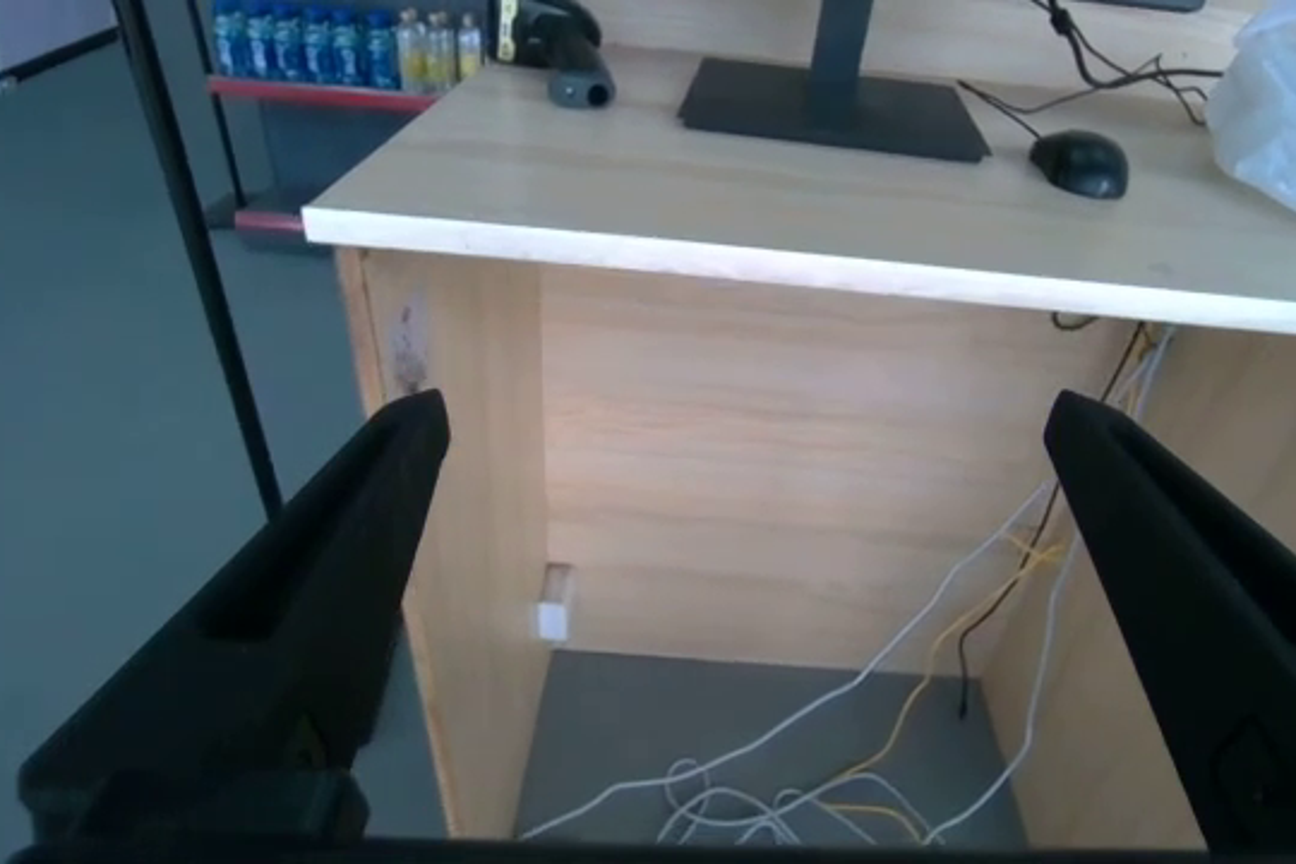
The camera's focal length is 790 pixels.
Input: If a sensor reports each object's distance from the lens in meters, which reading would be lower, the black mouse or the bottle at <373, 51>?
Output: The black mouse.
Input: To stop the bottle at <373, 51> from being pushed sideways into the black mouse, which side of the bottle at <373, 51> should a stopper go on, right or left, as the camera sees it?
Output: Right.
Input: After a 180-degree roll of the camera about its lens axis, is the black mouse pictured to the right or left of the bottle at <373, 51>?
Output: Left.
